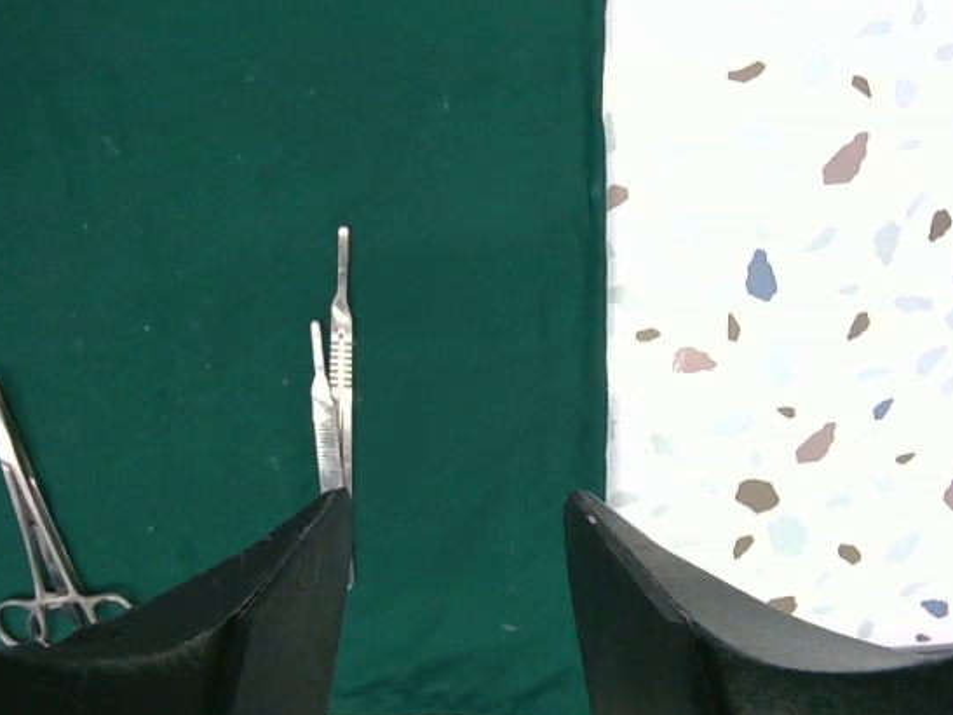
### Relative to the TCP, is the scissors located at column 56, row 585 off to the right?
no

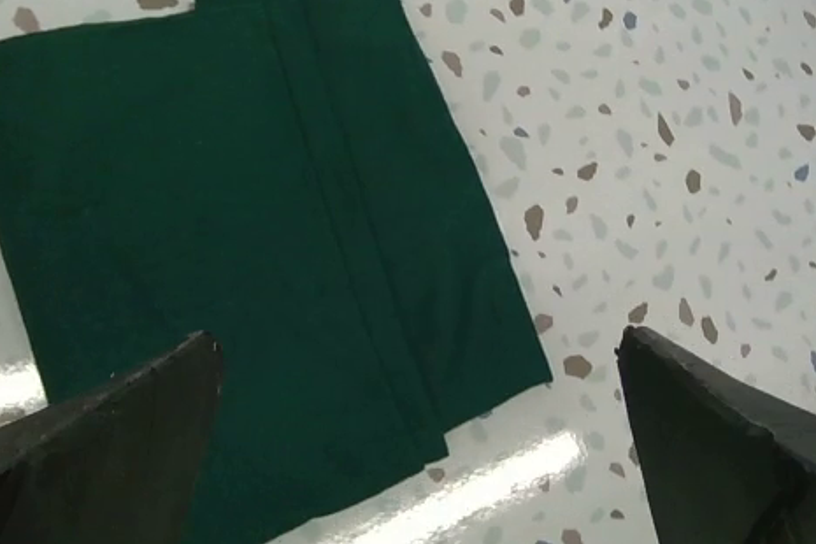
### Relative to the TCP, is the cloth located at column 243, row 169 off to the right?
no

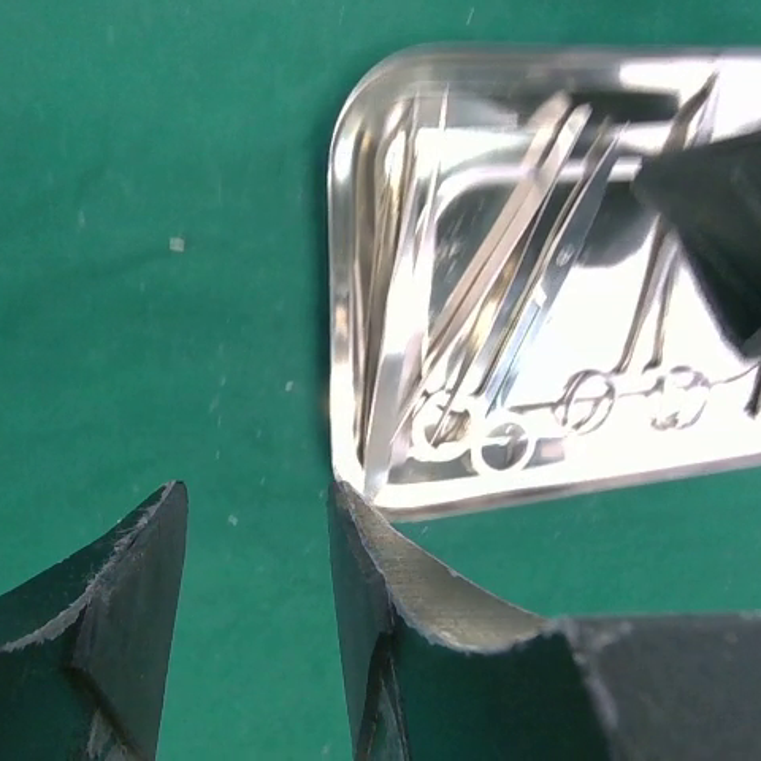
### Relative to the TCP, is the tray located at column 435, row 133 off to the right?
yes

